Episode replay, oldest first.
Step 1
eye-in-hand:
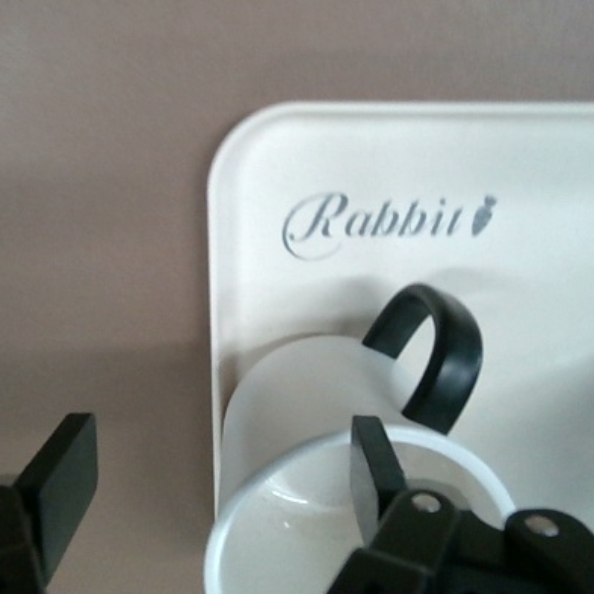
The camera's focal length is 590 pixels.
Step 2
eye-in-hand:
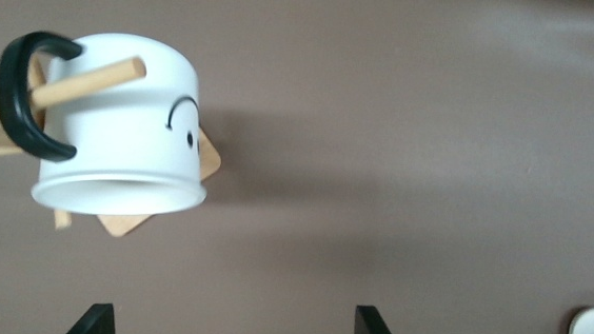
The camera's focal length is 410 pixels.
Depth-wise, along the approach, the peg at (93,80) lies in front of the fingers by 1.7 centimeters.
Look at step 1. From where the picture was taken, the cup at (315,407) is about 18.0 centimeters away.
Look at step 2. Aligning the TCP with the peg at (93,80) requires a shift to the left.
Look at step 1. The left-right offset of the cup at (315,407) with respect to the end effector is 2.8 centimeters to the right.
